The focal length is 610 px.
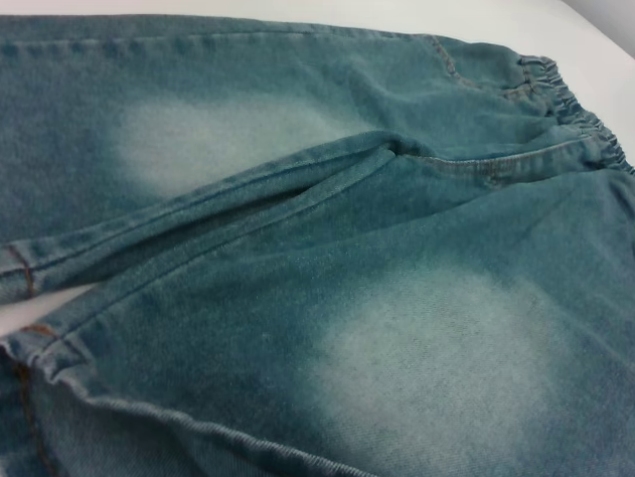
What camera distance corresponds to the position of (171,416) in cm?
20.9

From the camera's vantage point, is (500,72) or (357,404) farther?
(500,72)

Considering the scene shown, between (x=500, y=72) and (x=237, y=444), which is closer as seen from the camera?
(x=237, y=444)

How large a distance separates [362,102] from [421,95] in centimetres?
5.8

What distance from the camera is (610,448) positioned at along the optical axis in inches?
11.37

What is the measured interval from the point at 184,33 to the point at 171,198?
0.458 feet

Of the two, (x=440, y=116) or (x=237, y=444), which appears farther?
(x=440, y=116)

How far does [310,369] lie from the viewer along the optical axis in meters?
0.245

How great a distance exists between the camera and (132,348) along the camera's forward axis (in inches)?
8.59

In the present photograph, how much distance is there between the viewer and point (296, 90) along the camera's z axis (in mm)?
391

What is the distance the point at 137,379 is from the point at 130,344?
13mm

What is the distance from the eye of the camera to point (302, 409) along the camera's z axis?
9.13 inches

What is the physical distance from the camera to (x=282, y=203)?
0.281 m

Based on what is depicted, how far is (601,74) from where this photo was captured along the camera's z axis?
0.698m

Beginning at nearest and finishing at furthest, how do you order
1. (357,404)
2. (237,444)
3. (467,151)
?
(237,444) < (357,404) < (467,151)

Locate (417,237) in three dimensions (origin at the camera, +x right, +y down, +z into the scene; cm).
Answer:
(5.2, 0.0, 32.3)

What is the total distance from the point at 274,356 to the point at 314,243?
2.60 inches

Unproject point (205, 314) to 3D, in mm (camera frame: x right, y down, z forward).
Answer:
(-44, 30, 240)

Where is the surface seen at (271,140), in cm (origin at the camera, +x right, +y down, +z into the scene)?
(-2.6, -5.5, 34.4)

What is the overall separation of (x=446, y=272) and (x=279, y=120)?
0.431 ft

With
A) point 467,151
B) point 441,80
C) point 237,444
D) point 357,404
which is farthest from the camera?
point 441,80

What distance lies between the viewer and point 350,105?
40.5 centimetres

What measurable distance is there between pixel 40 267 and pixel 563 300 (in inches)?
10.85
